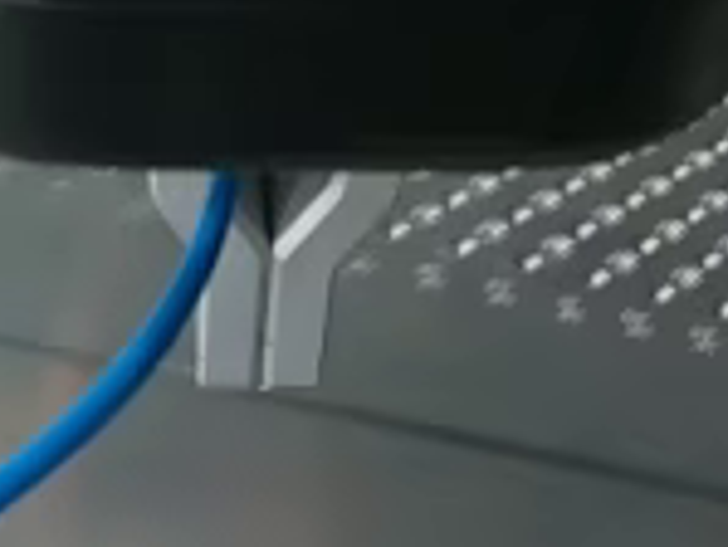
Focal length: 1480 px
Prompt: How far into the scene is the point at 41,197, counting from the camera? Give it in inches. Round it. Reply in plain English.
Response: Relative to the camera, the point at 41,197 sits at a depth of 14 inches.

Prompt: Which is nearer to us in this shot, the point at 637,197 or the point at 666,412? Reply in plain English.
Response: Weighing the point at 637,197 against the point at 666,412 for camera distance, the nearer is the point at 666,412.

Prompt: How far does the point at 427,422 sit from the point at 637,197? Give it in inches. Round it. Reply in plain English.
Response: Straight-line distance, the point at 637,197 to the point at 427,422: 5 inches.

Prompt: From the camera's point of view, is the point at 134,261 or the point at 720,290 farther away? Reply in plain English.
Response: From the camera's viewpoint, the farther of the point at 720,290 and the point at 134,261 is the point at 720,290.

